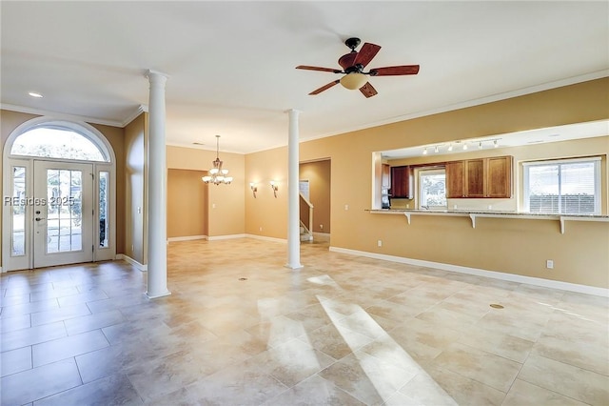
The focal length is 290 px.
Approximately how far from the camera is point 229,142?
30.4 ft

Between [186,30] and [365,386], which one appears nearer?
[365,386]

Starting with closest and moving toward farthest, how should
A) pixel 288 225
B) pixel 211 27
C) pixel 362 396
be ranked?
1. pixel 362 396
2. pixel 211 27
3. pixel 288 225

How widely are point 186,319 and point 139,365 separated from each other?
38.8 inches

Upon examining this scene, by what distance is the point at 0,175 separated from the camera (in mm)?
5688

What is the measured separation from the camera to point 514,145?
23.2 ft

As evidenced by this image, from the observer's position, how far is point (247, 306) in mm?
3961

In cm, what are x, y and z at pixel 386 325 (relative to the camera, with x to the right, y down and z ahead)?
(93, 139, 334)

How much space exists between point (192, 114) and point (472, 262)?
21.0 ft

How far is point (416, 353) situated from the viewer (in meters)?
2.75

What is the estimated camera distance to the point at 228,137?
28.1 ft

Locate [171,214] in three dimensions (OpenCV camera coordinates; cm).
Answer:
(-466, 42, 1036)

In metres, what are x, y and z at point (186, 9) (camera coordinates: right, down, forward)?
(-1.14, -1.87, 2.85)

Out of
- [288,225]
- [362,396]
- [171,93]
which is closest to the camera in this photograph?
[362,396]

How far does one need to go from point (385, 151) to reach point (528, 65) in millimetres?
3151

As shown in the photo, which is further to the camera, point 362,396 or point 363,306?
point 363,306

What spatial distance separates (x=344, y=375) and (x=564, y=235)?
4.47 m

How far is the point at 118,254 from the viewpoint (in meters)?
6.97

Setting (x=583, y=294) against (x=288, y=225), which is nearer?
(x=583, y=294)

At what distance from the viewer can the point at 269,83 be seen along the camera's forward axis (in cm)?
467

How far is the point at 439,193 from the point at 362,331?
668 cm

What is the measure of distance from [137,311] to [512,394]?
401cm

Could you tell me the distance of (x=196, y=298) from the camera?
426 cm
